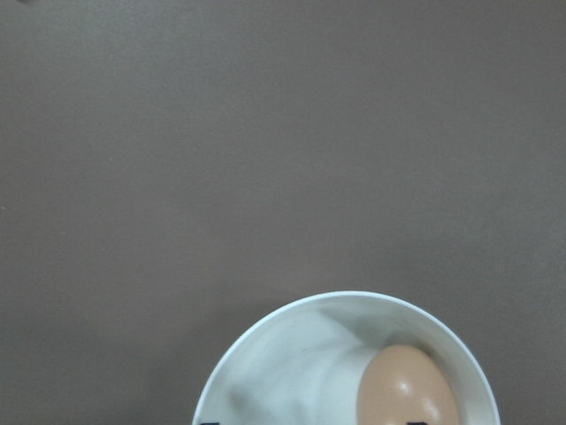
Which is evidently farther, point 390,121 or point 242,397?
point 390,121

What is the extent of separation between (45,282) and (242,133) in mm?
120

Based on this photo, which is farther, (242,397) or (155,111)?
(155,111)

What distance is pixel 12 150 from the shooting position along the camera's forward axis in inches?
7.97

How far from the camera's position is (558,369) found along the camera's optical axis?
20.9 centimetres

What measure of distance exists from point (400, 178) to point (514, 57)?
0.09m

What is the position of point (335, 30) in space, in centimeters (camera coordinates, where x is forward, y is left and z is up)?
(21.9, -2.8, 9.8)

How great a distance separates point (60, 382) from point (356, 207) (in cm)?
16.6

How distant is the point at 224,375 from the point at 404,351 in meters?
0.08

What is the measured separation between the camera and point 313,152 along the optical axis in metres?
0.21

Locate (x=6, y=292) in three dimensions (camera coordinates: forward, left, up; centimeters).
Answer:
(19.6, 13.2, -3.7)

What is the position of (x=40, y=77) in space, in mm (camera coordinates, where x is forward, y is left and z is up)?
(207, 123, 69)

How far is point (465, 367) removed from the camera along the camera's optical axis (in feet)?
0.53

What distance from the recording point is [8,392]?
0.19m

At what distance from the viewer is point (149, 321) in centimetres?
19.9

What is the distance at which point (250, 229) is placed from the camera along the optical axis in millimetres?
206

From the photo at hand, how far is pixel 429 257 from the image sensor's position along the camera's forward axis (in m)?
0.21

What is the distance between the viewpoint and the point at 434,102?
0.716ft

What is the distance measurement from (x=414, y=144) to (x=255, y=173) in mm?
85

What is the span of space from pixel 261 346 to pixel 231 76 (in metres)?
0.14
